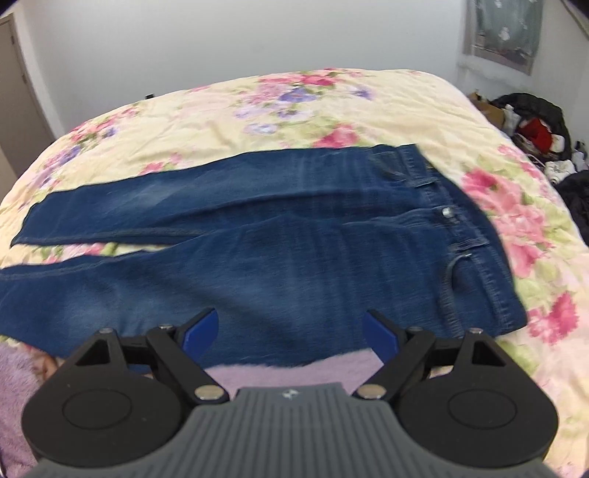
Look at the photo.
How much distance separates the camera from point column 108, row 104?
It's 1.907 metres away.
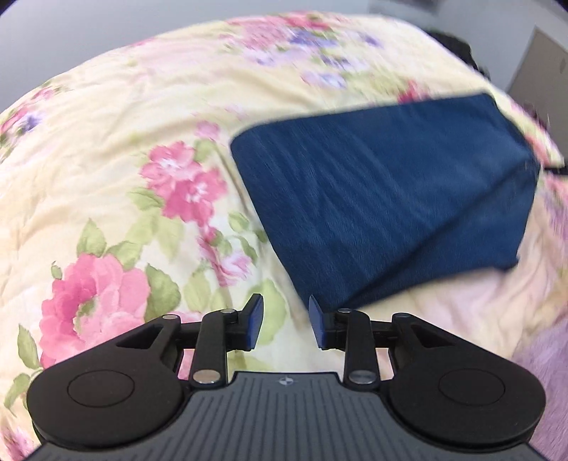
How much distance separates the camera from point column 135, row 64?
It's 0.416 metres away.
